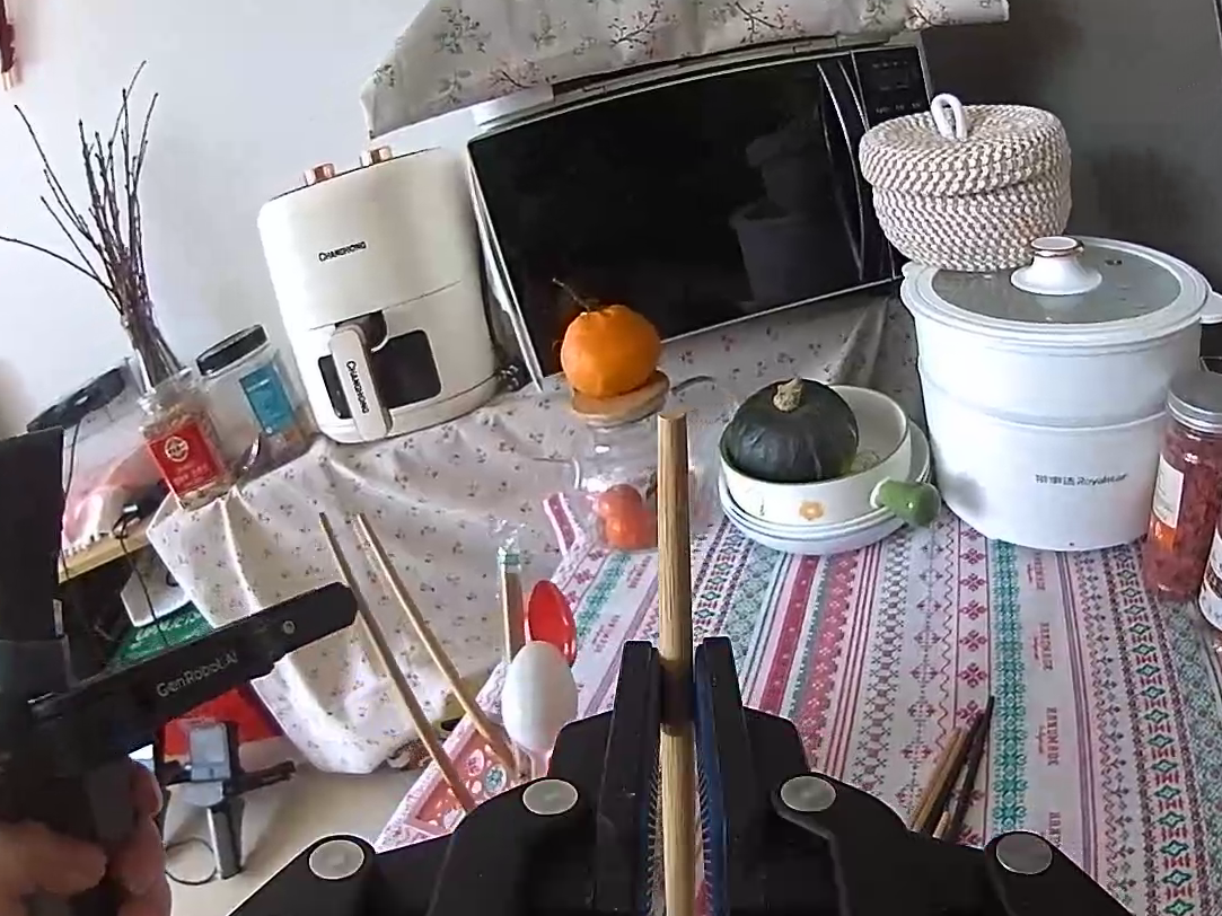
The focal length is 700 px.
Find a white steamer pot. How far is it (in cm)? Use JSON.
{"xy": [1048, 369], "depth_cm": 36.9}
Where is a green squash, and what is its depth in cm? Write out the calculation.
Location: (791, 430)
Edge pixels: (724, 431), (858, 431)
Size in the image = 858 - 724 = 134 px
Real size: about 10.2 cm
Depth = focal length * real size / size in the image = 700 * 10.2 / 134 = 53.3 cm
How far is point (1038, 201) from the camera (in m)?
0.412
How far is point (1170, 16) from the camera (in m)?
0.394
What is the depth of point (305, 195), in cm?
57.6
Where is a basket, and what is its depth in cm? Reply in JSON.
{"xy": [967, 186], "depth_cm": 40.7}
